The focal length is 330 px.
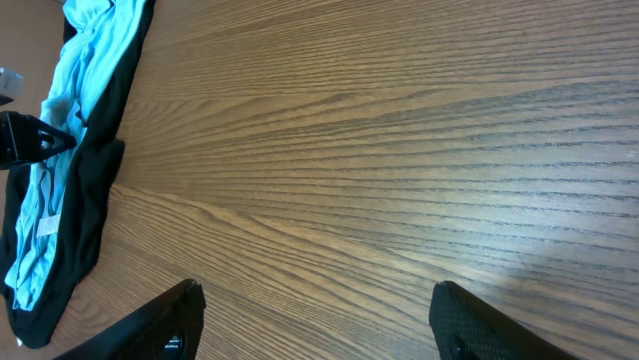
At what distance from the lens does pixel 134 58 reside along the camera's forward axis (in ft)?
1.656

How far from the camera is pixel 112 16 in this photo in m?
0.524

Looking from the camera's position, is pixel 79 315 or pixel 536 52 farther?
pixel 79 315

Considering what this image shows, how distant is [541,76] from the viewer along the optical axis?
0.662ft

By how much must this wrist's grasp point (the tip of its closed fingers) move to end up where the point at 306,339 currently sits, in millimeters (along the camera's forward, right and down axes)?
(157, -8, 91)

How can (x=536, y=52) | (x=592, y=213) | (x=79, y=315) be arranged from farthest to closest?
(x=79, y=315) → (x=536, y=52) → (x=592, y=213)

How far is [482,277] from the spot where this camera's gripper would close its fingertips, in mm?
146

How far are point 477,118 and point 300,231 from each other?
16.1 cm

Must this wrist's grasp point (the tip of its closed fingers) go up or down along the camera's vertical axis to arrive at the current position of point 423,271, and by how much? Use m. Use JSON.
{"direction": "down", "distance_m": 0.027}

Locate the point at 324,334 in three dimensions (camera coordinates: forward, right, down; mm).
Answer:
(244, 6, 118)

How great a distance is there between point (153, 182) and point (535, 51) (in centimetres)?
41.5

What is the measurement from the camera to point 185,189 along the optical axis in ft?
1.224

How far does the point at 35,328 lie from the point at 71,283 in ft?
0.375

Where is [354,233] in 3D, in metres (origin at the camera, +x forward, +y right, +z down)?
(0.248, 0.029, 0.042)

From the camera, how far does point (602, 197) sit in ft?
0.571

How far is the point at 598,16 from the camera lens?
0.631ft

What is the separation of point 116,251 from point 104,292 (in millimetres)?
55

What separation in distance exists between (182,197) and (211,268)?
9.8 centimetres

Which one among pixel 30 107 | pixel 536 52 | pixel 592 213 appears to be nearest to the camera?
pixel 592 213

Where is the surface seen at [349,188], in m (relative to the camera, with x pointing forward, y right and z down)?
(0.259, 0.026, 0.008)

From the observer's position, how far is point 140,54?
50.9cm

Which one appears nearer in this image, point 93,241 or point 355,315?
point 355,315

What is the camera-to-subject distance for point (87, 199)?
1.490 feet

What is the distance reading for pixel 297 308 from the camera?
26.1cm

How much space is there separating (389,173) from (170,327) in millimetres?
194

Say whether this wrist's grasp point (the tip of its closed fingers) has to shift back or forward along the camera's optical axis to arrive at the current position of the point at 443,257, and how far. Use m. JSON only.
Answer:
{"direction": "forward", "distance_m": 0.116}

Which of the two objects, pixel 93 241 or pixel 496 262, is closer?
pixel 496 262
